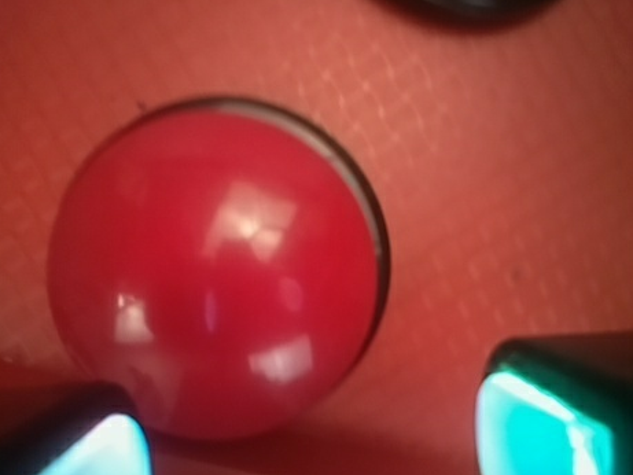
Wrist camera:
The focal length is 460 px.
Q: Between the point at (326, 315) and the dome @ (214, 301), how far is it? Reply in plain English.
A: approx 23 millimeters
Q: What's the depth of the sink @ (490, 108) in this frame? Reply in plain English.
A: This photo doesn't show any sink.
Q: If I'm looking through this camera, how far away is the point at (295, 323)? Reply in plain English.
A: About 94 millimeters from the camera.
